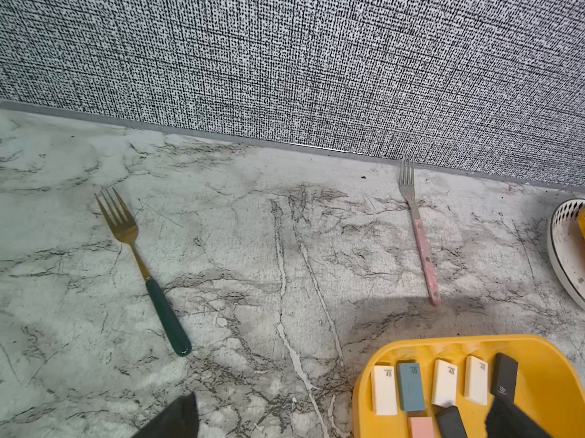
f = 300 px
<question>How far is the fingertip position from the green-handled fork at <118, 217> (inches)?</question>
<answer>13.4 in</answer>
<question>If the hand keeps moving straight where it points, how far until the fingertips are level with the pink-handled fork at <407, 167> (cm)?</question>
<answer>39.5 cm</answer>
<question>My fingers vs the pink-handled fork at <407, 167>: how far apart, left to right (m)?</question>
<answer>0.111 m to the right</answer>
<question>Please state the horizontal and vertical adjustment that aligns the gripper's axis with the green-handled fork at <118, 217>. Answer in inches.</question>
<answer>9.4 in to the left; 1.4 in down</answer>
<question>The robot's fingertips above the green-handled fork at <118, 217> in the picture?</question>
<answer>no</answer>
